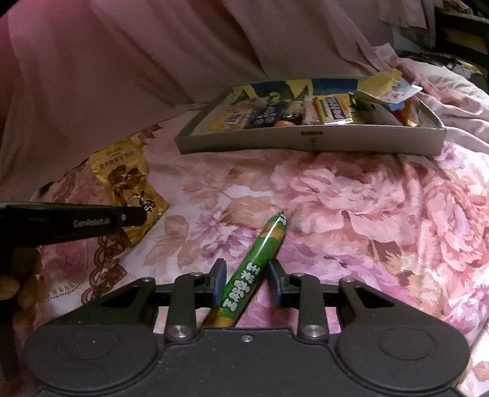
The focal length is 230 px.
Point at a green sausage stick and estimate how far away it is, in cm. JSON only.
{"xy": [240, 288], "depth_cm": 12.6}
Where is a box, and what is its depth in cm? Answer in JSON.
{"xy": [423, 141], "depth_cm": 19.3}
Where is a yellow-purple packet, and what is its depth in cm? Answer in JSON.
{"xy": [121, 167], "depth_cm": 20.1}
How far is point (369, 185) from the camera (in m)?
0.20
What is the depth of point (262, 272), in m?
0.14
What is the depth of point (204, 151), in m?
0.29
